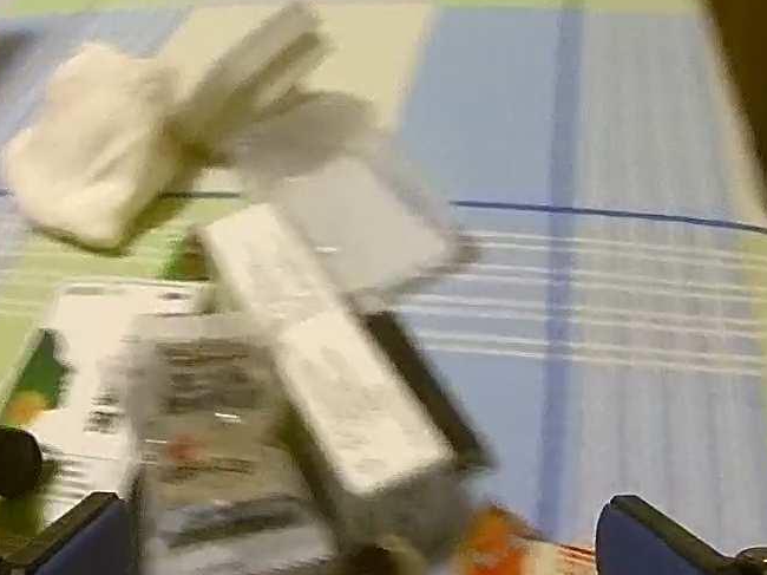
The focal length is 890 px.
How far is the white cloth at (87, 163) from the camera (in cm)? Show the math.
True size ≈ 8.6 cm
Opposite edges: (45, 229), (155, 61)
Size in pixels = √((155 − 45)² + (229 − 61)²) = 201 px
Depth = focal length × true size / size in pixels = 890 × 8.6 / 201 = 38.1 cm
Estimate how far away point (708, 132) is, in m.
0.374
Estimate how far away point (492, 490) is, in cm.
25.8
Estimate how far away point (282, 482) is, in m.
0.211
